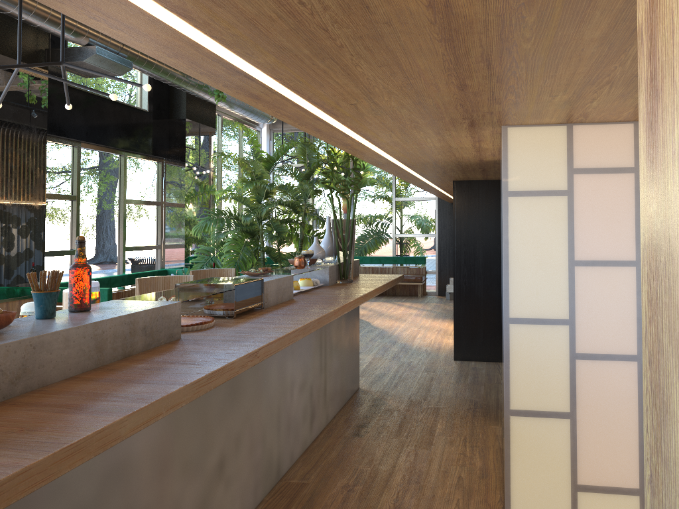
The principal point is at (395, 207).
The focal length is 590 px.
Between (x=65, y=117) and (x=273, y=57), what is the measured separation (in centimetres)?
666

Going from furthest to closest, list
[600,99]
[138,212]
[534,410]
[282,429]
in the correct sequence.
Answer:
[138,212] → [282,429] → [534,410] → [600,99]

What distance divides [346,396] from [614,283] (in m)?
2.87

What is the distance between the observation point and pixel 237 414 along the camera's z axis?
2936 mm

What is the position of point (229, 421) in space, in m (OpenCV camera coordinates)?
(-0.80, 1.04, 2.86)

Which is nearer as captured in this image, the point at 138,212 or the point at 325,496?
the point at 325,496

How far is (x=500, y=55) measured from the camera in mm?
1795

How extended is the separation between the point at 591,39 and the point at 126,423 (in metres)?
1.57

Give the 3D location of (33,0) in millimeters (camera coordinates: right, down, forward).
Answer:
(-3409, -1942, 5536)

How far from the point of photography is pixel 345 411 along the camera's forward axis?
189 inches

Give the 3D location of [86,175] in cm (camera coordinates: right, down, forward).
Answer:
(-413, -42, 786)

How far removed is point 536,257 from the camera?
2998 millimetres

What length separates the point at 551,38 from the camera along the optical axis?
1637mm

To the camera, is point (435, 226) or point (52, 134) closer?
point (52, 134)

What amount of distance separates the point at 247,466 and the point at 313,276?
1727 millimetres

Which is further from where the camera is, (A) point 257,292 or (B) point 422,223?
(B) point 422,223

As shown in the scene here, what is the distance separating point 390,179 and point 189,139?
491cm

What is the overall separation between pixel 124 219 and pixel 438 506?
697 cm

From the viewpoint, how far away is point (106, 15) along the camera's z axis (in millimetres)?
1446

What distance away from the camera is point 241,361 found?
207cm

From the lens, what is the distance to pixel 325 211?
13.5 metres

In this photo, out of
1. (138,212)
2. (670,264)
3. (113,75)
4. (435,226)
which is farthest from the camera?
(435,226)

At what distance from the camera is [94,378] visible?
1785 mm
